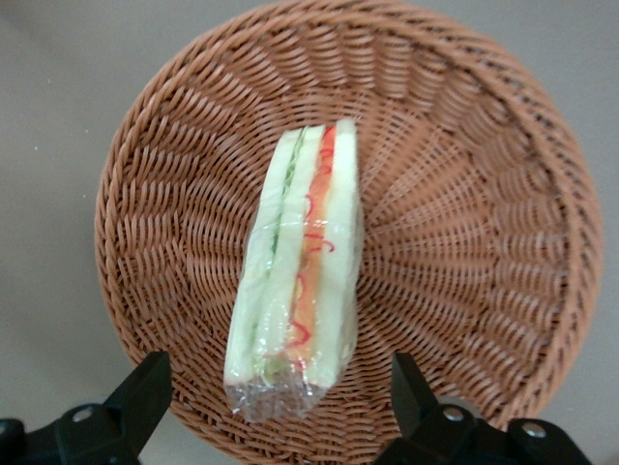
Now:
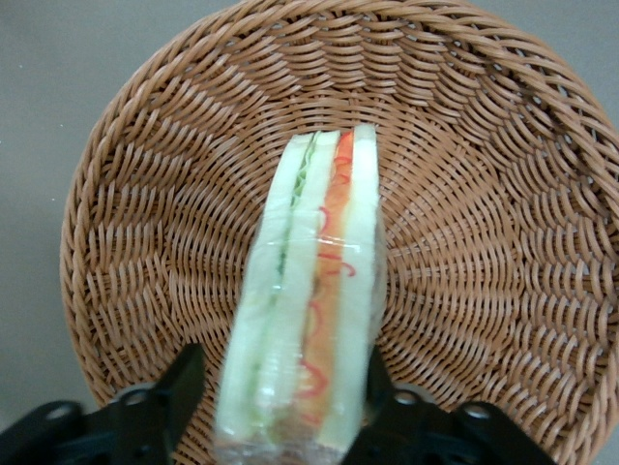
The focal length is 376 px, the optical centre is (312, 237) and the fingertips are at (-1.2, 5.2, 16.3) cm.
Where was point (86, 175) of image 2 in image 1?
[111, 176]
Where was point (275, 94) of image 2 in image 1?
[268, 94]
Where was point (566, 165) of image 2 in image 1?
[521, 148]
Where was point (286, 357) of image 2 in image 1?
[277, 316]
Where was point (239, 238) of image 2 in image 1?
[244, 223]
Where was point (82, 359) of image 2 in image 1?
[118, 330]
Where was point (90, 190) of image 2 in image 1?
[115, 188]
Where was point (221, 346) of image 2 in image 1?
[231, 314]
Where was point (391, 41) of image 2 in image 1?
[364, 44]
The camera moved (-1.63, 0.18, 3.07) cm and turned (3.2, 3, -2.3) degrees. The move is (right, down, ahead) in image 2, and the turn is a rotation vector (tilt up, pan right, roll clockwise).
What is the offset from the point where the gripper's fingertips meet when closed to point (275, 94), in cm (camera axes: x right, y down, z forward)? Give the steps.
In image 1: (268, 94)
Lens distortion: small
With the camera's turn undone = (268, 94) rotated by (-3.2, -3, 2.3) degrees = (254, 115)
Parallax in x = 254 - 275 = -21 px
Pixels from centre = 254 - 312 = -58 px
Depth = (focal length × move right - pixels from centre × move ahead) / parallax = (376 × (-1.63) - (-58) × 3.07) / (-21) = (-612.88 - (-178.06)) / (-21) = -434.82 / (-21) = 20.7 cm
Right of the camera = (x - centre x) × depth / focal length = (275 - 312) × 20.7 / 376 = -2.0 cm
Down from the camera = (y - centre y) × depth / focal length = (94 - 237) × 20.7 / 376 = -7.9 cm
From the fingertips = (right, down, depth) - fingertips = (-2.0, -7.9, 20.7) - (-1.2, 5.2, 16.3) = (-0.8, -13.1, 4.4) cm
Between the fingers? no
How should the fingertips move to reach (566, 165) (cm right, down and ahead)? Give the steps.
In image 1: (521, 148)
Lens distortion: small
With the camera's turn undone = (521, 148) rotated by (-3.2, -3, 2.3) degrees = (497, 180)
Parallax in x = 497 - 566 = -69 px
Pixels from centre = 497 - 312 = 185 px
Depth = (focal length × move right - pixels from centre × move ahead) / parallax = (376 × (-1.63) - 185 × 3.07) / (-69) = (-612.88 - 567.95) / (-69) = -1180.83 / (-69) = 17.1 cm
Right of the camera ≈ 11.7 cm
Down from the camera ≈ -3.3 cm
From the fingertips = (right, down, depth) - fingertips = (11.7, -3.3, 17.1) - (-1.2, 5.2, 16.3) = (12.9, -8.5, 0.8) cm
Between the fingers? no
